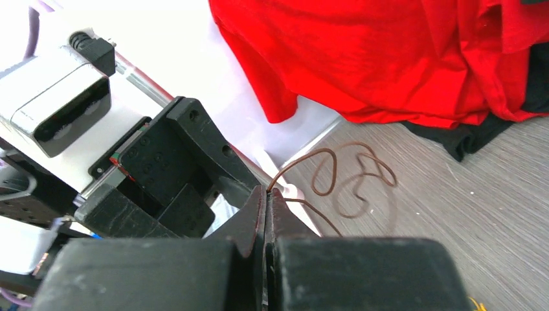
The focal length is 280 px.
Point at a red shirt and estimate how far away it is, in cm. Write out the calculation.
Pixel: (416, 61)
Endpoints: (241, 63), (527, 63)
Size in pixels = 527 - 241 = 286 px
True size ~ 42.8 cm
Depth = focal length * true size / size in pixels = 280 * 42.8 / 286 = 41.9 cm
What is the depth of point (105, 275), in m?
0.03
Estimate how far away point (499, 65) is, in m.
0.34
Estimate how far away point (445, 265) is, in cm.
3.2
